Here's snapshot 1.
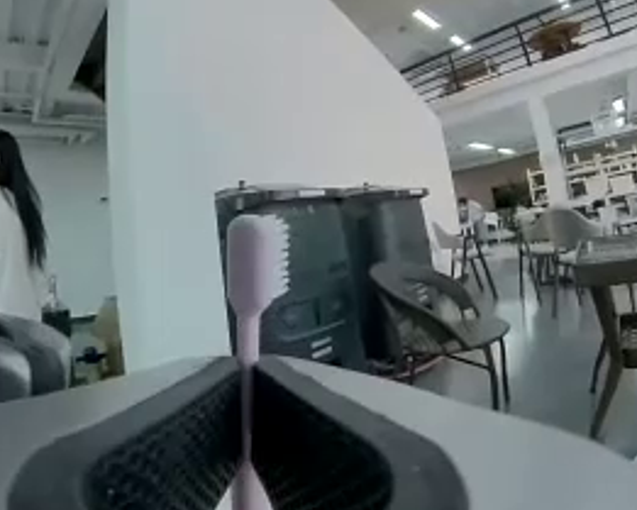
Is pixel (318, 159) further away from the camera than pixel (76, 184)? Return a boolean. false
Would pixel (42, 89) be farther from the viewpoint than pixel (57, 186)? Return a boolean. false
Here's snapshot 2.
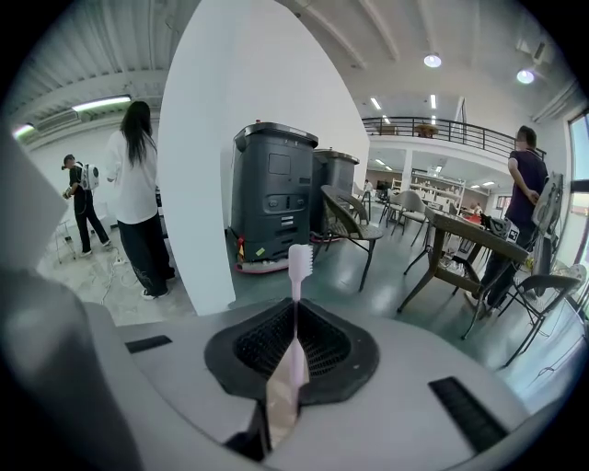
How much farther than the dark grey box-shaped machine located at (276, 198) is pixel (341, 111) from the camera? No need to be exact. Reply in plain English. That's about 111 centimetres.
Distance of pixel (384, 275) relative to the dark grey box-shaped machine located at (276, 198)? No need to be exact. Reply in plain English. About 113 centimetres.
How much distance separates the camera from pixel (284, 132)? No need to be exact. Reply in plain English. Maybe 73 centimetres.
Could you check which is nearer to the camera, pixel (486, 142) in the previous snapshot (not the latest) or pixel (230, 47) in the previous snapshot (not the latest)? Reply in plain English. Pixel (230, 47) in the previous snapshot (not the latest) is nearer.
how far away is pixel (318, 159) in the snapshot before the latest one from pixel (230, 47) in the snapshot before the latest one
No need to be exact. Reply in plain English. Straight line: 95 centimetres.
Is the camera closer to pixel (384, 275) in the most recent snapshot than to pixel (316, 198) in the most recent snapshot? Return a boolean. true
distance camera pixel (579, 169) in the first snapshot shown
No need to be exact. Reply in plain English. It's roughly 487 centimetres from the lens.
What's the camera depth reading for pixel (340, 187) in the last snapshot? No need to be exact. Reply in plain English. Depth: 147 centimetres.
